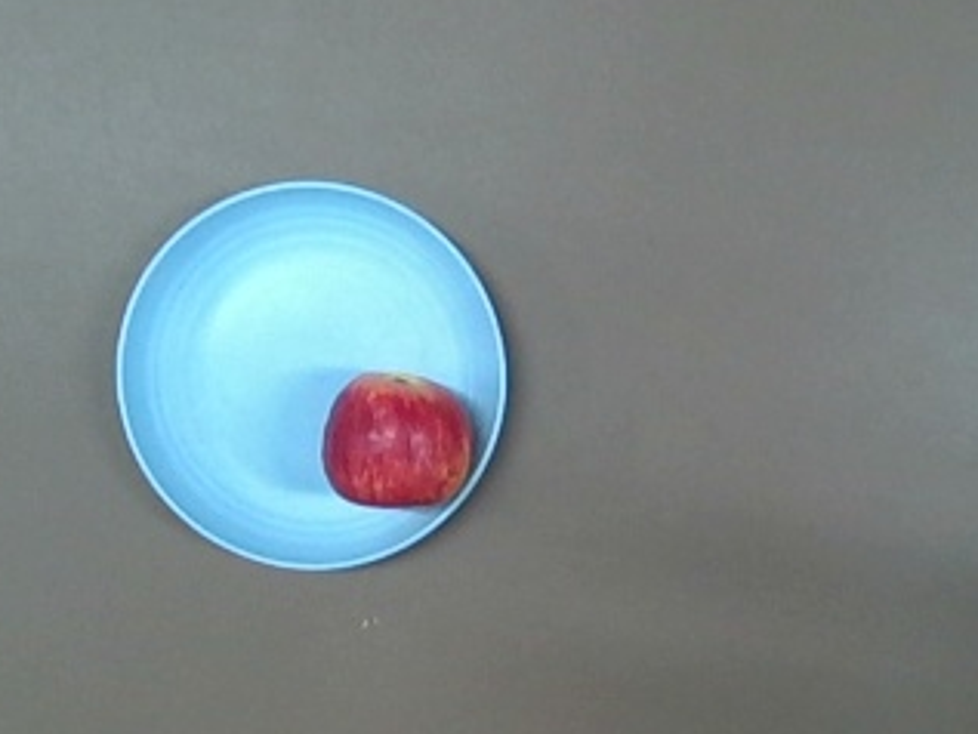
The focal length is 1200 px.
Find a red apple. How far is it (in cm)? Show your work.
Pixel: (399, 445)
Edges: (325, 441), (473, 441)
Size in pixels = 473 - 325 = 148 px
Physical size ≈ 7.2 cm
Distance from the camera = focal length * physical size / size in pixels = 1200 * 7.2 / 148 = 58.4 cm
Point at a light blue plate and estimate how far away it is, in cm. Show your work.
Pixel: (303, 285)
Edges: (118, 376), (504, 376)
Size in pixels = 504 - 118 = 386 px
Physical size ≈ 19.8 cm
Distance from the camera = focal length * physical size / size in pixels = 1200 * 19.8 / 386 = 61.6 cm
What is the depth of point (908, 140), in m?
0.639
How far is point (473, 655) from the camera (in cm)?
66.1
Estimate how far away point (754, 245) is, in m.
0.642
